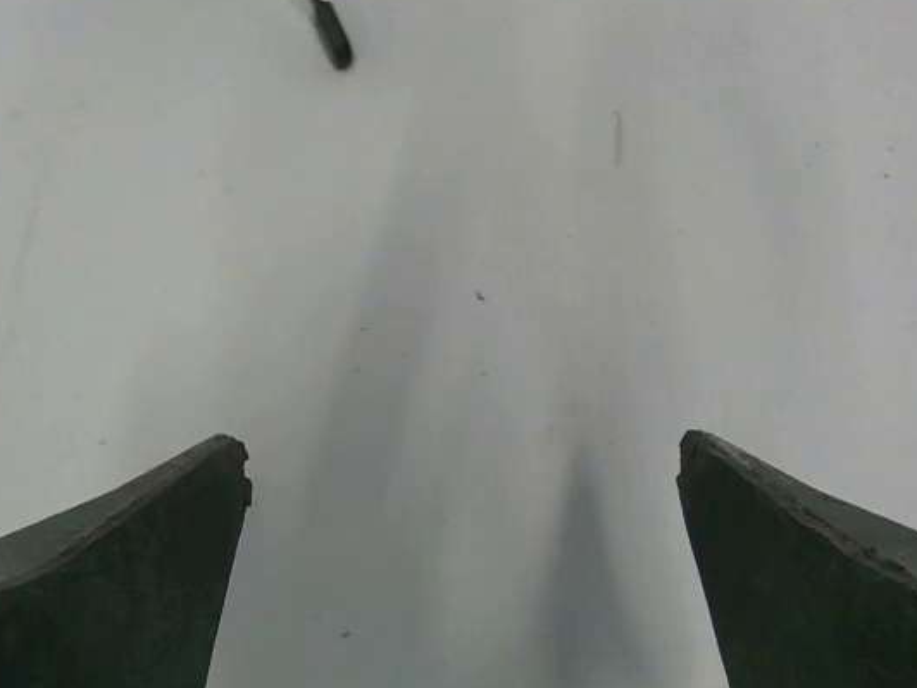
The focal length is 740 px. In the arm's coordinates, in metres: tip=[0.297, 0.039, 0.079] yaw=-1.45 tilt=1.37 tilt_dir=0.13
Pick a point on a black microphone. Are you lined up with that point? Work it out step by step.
Black microphone: at (326, 21)
Going straight down, the gripper lands at: (466, 535)
Gap right in the picture ≈ -0.051 m
Gap up in the picture ≈ 0.185 m
Picture right, in the arm's axes = (cos(yaw), sin(yaw)) = (cos(-1.45), sin(-1.45)) = (0.121, -0.993)
Picture up, in the arm's axes = (-sin(yaw), cos(yaw)) = (0.993, 0.121)
Move = gap right × picture right + gap up × picture up = -0.051 × (0.121, -0.993) + 0.185 × (0.993, 0.121) = (0.178, 0.073) m
New position = tip + move = (0.297, 0.039) + (0.178, 0.073) = (0.475, 0.112) m
Length of the move = √(0.178² + 0.073²) = 0.192 m
Lined up (within 0.02 m)? 0.192 ≥ 0.02, so no
